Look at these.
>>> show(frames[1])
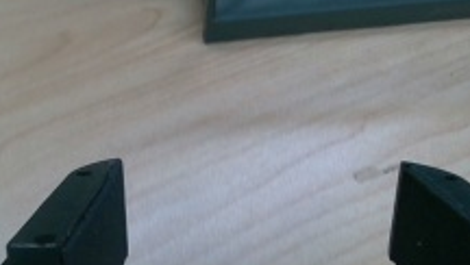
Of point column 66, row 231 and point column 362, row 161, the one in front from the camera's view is point column 66, row 231.
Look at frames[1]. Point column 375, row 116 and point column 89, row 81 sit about 0.12 metres from each other.
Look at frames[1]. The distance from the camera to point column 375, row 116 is 0.20 metres.
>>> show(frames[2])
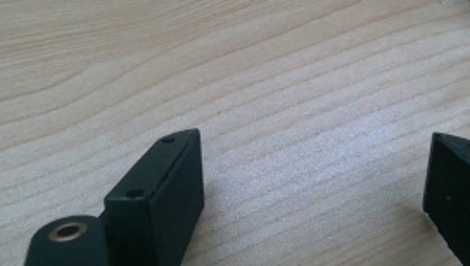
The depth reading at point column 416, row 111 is 0.12 metres.
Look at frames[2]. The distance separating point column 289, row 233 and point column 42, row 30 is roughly 0.12 metres.
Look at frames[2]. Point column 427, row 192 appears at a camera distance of 0.10 metres.
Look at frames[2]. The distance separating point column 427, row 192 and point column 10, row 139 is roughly 0.13 metres.
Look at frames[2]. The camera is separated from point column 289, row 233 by 0.10 metres.
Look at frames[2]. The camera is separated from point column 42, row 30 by 0.15 metres.
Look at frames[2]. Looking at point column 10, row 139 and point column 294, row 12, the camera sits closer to point column 10, row 139.
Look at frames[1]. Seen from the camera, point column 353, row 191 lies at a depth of 0.18 metres.
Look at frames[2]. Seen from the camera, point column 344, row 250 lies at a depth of 0.10 metres.
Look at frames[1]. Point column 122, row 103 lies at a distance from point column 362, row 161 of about 0.10 metres.
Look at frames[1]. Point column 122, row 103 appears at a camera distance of 0.19 metres.
